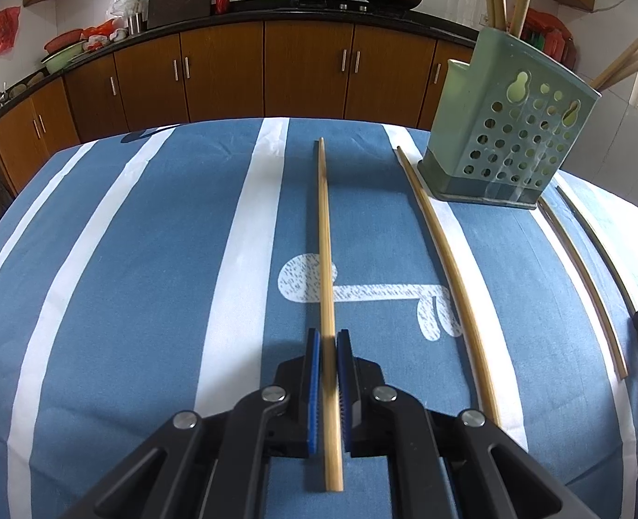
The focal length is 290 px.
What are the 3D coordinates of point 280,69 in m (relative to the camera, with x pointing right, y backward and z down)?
(-0.179, -1.066, -0.852)

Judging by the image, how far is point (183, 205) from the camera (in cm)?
19.0

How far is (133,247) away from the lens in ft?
0.533

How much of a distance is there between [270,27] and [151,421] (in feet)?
4.391

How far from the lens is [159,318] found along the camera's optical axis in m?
0.133

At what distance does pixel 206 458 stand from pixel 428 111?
5.032 ft

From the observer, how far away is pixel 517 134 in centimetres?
16.5

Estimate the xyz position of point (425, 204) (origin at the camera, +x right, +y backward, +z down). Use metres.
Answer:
(0.080, -0.201, -0.042)

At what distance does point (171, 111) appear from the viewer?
1153 mm

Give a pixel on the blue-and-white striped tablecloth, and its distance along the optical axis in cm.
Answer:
(141, 292), 14.2 cm

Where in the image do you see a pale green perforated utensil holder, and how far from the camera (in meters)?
(508,144), 0.173 meters

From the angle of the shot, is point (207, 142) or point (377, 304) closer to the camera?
point (377, 304)

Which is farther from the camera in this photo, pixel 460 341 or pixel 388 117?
pixel 388 117

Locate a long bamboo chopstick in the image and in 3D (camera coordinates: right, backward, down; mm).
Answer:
(326, 254), at (4, -162, -3)

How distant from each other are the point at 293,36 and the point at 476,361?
4.315 ft

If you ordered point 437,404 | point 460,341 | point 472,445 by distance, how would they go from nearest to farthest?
point 472,445 → point 437,404 → point 460,341

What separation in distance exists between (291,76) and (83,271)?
1265 millimetres

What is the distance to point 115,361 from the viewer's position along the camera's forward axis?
113mm

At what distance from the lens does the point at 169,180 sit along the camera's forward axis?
21.1 centimetres

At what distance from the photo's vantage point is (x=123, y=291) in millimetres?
140
